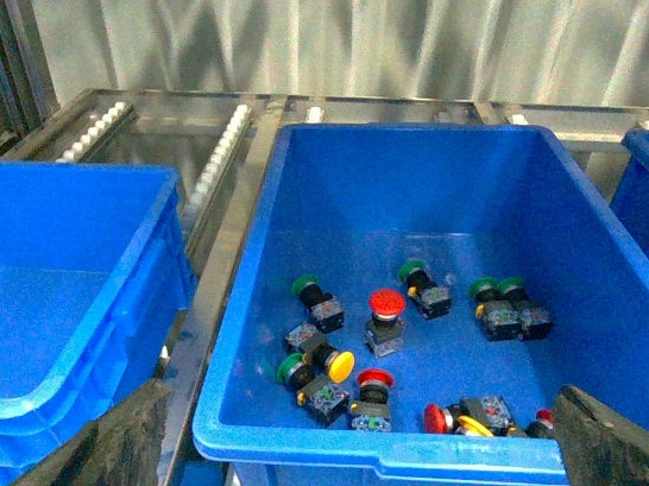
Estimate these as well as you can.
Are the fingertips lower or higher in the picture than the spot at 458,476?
Higher.
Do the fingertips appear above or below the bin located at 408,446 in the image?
Above.
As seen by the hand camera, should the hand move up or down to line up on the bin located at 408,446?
Down.
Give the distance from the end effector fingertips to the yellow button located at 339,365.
407 mm.
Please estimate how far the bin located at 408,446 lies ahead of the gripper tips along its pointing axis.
120 mm.
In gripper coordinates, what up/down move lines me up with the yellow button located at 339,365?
Down: 250 mm.
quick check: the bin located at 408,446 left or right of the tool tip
Right.
